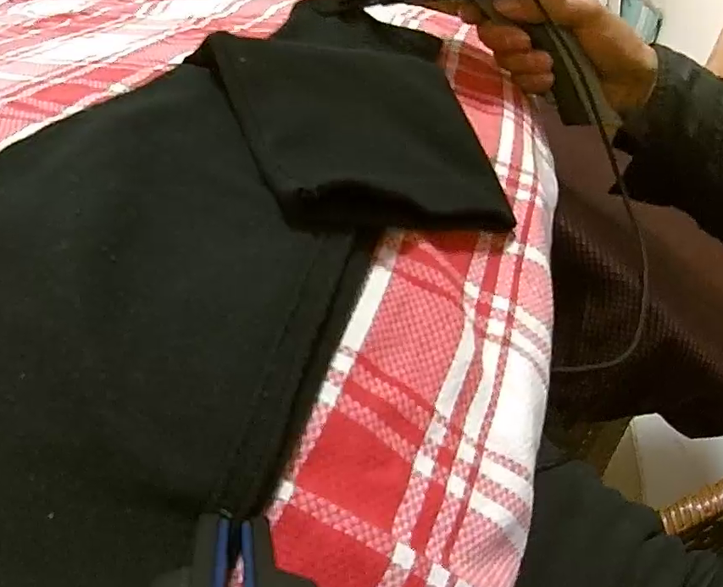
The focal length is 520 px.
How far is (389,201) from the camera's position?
0.722 ft

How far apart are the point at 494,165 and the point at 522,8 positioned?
13.2 cm

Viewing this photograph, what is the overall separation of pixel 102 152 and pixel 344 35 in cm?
23.8

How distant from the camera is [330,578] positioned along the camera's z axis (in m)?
0.116

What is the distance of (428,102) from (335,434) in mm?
182

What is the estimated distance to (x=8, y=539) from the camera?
3.12 inches

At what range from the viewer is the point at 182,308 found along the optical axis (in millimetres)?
146

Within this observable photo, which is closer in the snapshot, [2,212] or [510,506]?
[2,212]

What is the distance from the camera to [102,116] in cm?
19.6

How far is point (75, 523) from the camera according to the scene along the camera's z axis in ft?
0.295

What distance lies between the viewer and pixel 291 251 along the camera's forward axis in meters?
0.184

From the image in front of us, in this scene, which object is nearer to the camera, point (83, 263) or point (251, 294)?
point (83, 263)

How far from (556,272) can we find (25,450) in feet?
0.981

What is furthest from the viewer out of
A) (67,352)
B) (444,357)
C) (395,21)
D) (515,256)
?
(395,21)

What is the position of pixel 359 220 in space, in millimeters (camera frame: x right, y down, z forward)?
(0, -30, 212)

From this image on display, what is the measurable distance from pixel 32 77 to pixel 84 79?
0.034 meters

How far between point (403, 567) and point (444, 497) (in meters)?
0.030

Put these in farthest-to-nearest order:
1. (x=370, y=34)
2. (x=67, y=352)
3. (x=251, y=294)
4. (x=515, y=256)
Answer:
(x=370, y=34)
(x=515, y=256)
(x=251, y=294)
(x=67, y=352)

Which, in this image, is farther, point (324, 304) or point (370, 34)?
point (370, 34)

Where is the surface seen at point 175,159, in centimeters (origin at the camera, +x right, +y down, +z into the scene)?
(-7.1, -5.6, 19.3)

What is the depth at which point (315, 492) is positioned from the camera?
13.0 cm

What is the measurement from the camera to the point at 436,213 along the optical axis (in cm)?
22.8

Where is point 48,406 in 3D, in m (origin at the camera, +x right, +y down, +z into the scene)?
(-0.074, 0.025, 0.105)
